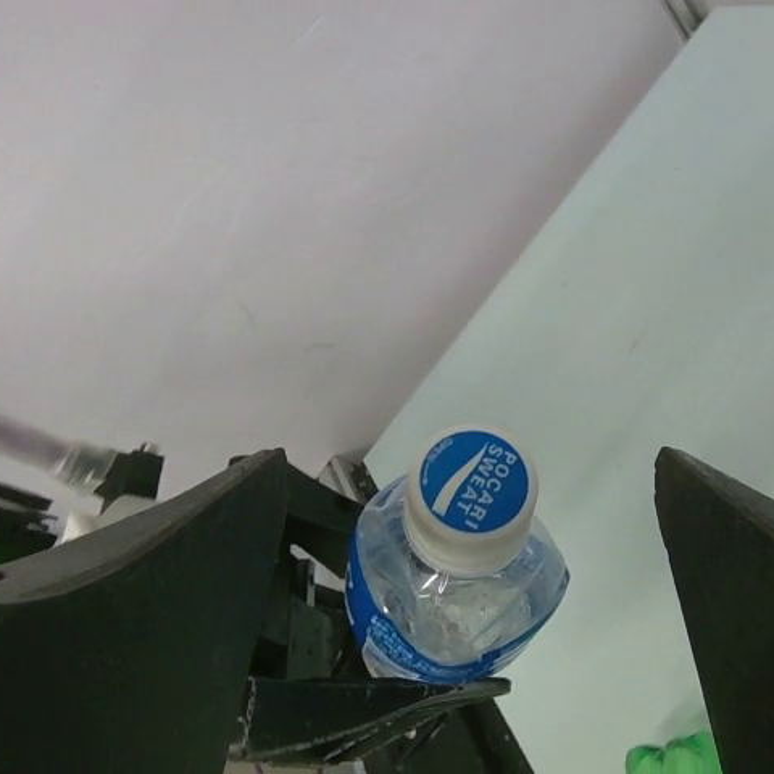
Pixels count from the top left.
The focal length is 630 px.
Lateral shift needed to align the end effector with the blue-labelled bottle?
Left: 0.004 metres.
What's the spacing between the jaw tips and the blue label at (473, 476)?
0.016 metres.
